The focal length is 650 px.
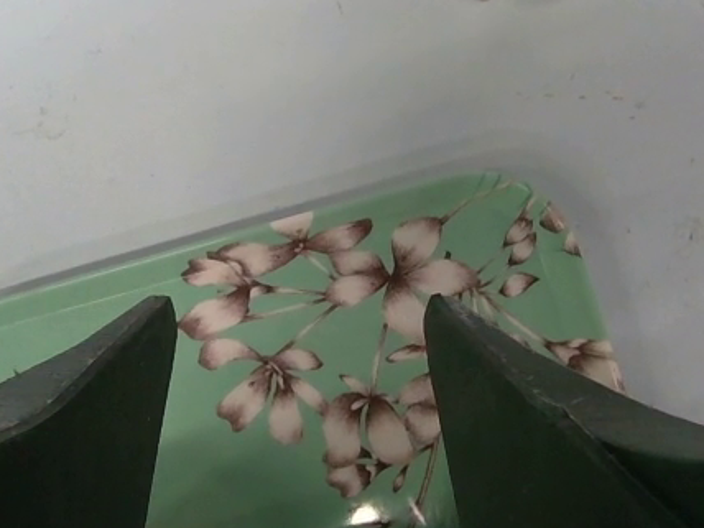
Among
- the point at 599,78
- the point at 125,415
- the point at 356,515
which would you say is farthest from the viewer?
the point at 599,78

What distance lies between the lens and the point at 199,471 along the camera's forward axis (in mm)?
288

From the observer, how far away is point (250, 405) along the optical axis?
29.1 centimetres

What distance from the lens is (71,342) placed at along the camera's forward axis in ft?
0.958

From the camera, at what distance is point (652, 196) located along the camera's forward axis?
11.97 inches

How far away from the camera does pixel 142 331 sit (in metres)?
0.118

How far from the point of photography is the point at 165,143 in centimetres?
30.3

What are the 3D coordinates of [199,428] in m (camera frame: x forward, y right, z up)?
(0.290, -0.069, -0.074)

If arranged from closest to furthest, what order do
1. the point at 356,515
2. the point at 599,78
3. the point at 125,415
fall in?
the point at 125,415 < the point at 356,515 < the point at 599,78

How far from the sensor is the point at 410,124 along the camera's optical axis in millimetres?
305

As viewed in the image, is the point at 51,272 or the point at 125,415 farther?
the point at 51,272

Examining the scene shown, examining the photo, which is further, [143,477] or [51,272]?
[51,272]

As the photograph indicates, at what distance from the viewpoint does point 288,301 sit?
0.966 feet

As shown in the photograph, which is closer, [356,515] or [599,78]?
[356,515]

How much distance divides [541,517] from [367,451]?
0.214 meters

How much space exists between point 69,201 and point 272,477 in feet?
0.529

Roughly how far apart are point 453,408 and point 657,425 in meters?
0.052

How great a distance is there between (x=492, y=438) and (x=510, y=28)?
0.256 metres

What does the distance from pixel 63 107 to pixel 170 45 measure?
6.1 cm

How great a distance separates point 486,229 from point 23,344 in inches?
8.71

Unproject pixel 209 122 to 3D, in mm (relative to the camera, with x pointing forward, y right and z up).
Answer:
(304, -69, 68)

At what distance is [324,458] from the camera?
0.289 metres

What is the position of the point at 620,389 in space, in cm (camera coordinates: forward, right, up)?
(27.9, 11.2, -5.2)
